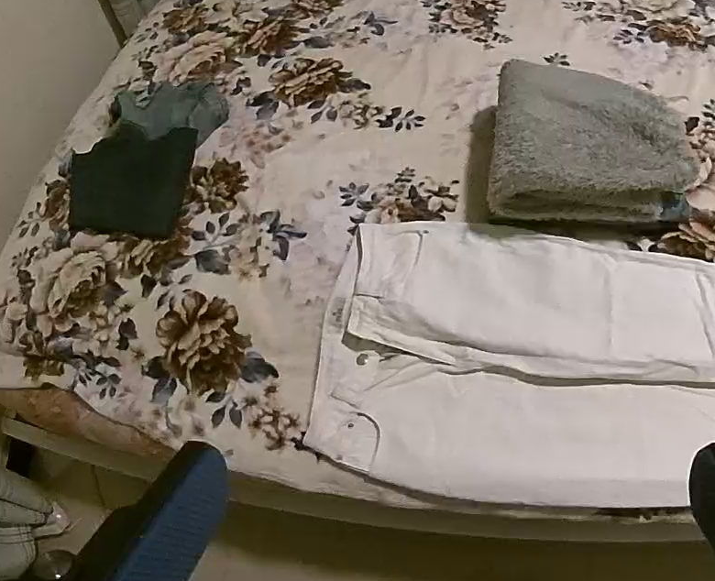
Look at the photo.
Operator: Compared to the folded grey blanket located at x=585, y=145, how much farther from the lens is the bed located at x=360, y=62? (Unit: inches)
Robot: 15.0 in.
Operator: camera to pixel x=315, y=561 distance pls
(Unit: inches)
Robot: 43.8 in.
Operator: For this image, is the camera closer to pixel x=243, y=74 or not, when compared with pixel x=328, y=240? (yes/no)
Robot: No.
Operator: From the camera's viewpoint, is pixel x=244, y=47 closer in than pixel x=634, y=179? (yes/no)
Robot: No.
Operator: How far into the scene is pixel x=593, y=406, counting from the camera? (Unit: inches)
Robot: 27.8 in.
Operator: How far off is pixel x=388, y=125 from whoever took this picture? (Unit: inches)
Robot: 39.9 in.
